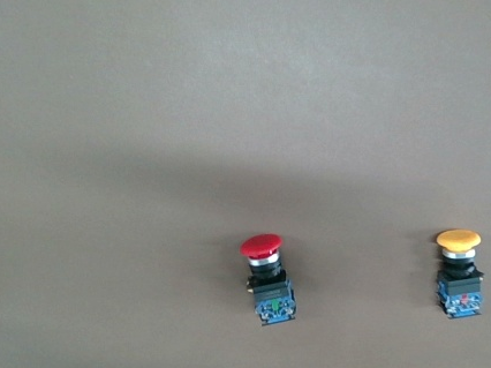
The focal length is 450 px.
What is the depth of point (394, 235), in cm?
43.0
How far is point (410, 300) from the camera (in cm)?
44.8
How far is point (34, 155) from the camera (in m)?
0.386
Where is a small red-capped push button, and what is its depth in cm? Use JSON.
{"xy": [258, 247], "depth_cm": 39.8}
